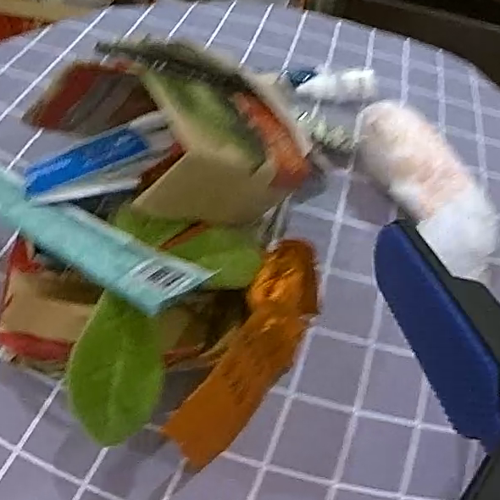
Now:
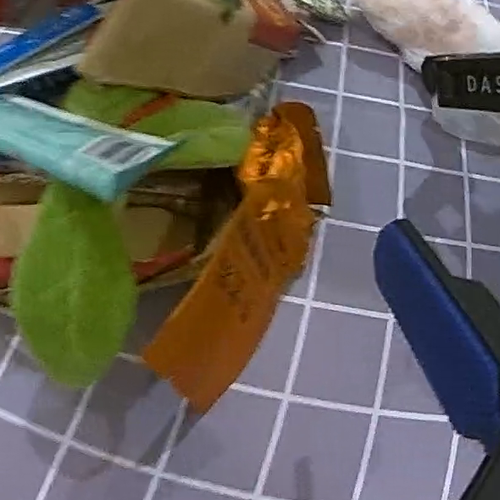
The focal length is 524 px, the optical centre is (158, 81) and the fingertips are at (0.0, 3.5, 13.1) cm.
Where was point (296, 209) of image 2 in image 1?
[290, 322]
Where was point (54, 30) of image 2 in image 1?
[110, 156]
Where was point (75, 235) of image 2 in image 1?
[120, 334]
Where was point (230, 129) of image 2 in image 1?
[244, 253]
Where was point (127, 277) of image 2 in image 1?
[157, 368]
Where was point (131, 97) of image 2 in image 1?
[171, 226]
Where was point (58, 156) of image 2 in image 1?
[114, 275]
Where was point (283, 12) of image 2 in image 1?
[299, 158]
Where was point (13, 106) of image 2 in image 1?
[73, 220]
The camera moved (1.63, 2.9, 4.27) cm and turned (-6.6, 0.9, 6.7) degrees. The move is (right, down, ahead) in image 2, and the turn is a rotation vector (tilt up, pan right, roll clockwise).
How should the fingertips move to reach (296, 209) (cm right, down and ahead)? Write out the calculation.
Same point in image 1: (290, 322)
Lens distortion: too large to triangulate
Depth by eye ≈ 17.2 cm
Right of the camera ≈ 4.7 cm
Down from the camera ≈ 4.4 cm
From the fingertips = (right, down, depth) − fingertips = (4.7, 4.4, 17.2) − (0.0, 3.5, 13.1) = (4.7, 0.9, 4.1) cm
Is that point where the fingertips would close? no
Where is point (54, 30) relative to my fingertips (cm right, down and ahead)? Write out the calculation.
Same point in image 1: (110, 156)
Lens distortion: small
With the camera's turn undone = (110, 156) rotated by (6.6, -0.9, -6.7) degrees = (108, 101)
Parallax in y = 101 − 30 = 71 px
Pixels from centre = 101 − 81 = 20 px
Depth = (focal length × move down − pixels from centre × move ahead) / parallax = (524 × 2.9 − 20 × 4.27) / 71 = (1519.6 − 85.4) / 71 = 1434.2 / 71 = 20.2 cm
Right of the camera = (x − centre x) × depth / focal length = (54 − 158) × 20.2 / 524 = -4.0 cm
Down from the camera = (y − centre y) × depth / focal length = (30 − 81) × 20.2 / 524 = -2.0 cm
From the fingertips = (right, down, depth) − fingertips = (-4.0, -2.0, 20.2) − (0.0, 3.5, 13.1) = (-4.0, -5.5, 7.1) cm
Is that point where the fingertips would close? no
